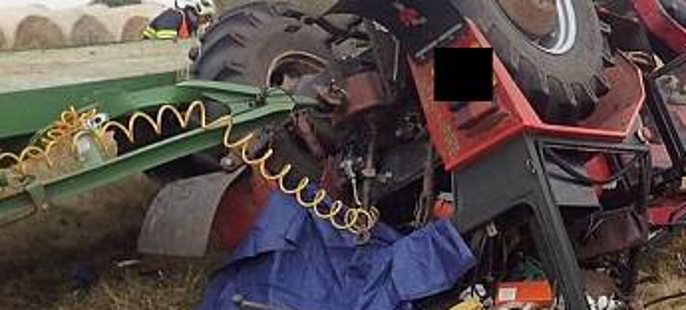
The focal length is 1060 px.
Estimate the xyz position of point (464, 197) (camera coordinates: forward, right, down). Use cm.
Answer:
(393, 45, 16)

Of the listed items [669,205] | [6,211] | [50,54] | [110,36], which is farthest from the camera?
[110,36]

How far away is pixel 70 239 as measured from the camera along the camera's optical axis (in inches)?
234

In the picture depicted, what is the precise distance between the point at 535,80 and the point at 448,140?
1.35 feet

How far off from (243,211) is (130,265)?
45.0 inches

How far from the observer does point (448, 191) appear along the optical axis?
168 inches

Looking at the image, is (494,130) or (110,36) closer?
(494,130)

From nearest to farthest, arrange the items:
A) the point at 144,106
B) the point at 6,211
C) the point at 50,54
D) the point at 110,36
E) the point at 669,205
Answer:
the point at 6,211, the point at 144,106, the point at 669,205, the point at 50,54, the point at 110,36

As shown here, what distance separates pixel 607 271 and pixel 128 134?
1985 millimetres

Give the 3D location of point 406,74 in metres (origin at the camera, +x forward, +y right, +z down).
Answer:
(4.31, 0.26, -0.32)

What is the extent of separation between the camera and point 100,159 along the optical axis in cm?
373

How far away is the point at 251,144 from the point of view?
4.35 m

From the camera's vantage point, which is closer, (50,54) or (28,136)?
(28,136)

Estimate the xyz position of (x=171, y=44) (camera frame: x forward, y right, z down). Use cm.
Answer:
(714, -109, -72)

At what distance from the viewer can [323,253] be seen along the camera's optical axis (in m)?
4.14

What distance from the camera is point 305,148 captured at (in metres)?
4.54

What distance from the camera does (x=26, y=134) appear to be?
3716 millimetres

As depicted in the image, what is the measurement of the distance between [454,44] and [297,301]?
3.65ft

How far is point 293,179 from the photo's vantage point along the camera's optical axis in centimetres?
440

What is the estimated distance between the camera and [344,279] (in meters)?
4.07

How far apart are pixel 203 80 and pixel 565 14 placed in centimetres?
162

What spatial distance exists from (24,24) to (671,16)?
13.2 m

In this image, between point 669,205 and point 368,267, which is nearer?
point 368,267
